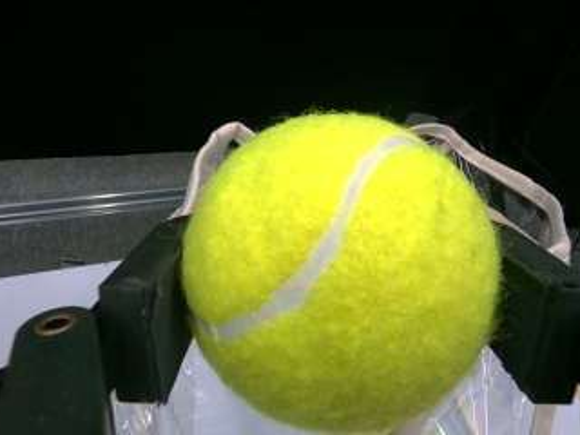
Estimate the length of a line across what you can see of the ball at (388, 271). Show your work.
True span ≈ 5.9 cm
Edge pixels: (183, 271), (499, 271)
Apparent span = 499 - 183 = 316 px
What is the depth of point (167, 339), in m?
0.07
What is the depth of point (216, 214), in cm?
7.0
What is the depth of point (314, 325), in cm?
6.2
